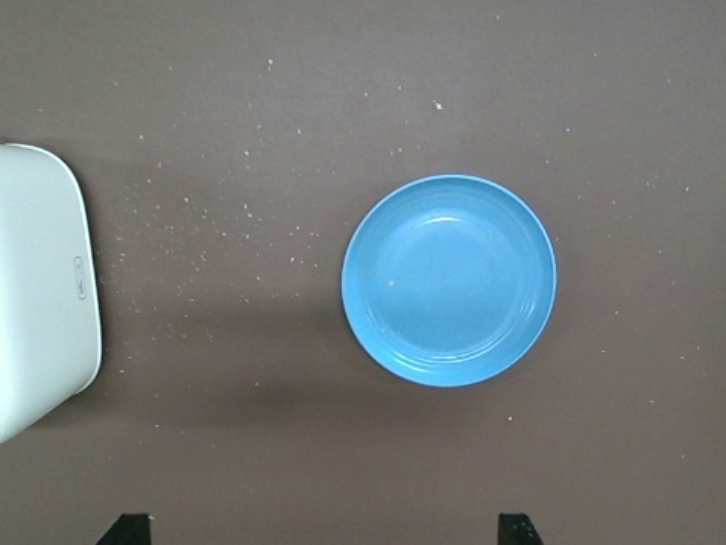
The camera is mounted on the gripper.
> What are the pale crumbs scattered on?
The pale crumbs are scattered on the brown surface.
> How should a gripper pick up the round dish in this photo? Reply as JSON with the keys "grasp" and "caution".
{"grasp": "pinch the rim at one edge", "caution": "keep it level and grip gently so it doesn't slip or tip"}
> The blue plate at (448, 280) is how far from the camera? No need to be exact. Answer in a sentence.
Relative to the camera, the blue plate at (448, 280) sits at a depth of 556 mm.
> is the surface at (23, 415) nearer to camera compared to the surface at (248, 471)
yes
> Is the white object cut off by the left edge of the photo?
Yes, it is.
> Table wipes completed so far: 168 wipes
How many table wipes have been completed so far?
So far, 168 wipes have been completed.
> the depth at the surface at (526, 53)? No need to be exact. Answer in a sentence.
The camera sees the surface at (526, 53) at a depth of 537 mm.
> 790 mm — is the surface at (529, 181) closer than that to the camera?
yes
